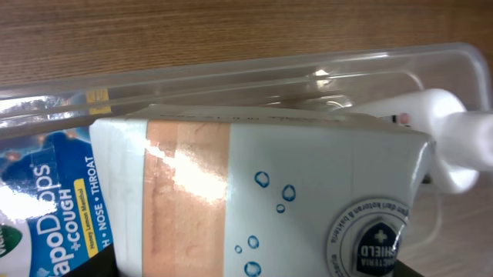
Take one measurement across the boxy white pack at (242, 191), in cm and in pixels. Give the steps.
Physical span ~ 7.8 cm
Opposite edges: (102, 191), (416, 191)
Span in pixels = 416 - 102 = 314 px
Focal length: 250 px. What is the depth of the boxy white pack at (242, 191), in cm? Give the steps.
Distance from the camera = focal length * physical span / span in pixels = 250 * 7.8 / 314 = 6.2 cm
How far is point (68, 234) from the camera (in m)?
0.144
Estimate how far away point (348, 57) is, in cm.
23.4
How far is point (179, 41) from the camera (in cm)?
19.5
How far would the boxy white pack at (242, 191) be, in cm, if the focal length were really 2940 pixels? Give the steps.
Distance from the camera = focal length * physical span / span in pixels = 2940 * 7.8 / 314 = 73.0 cm
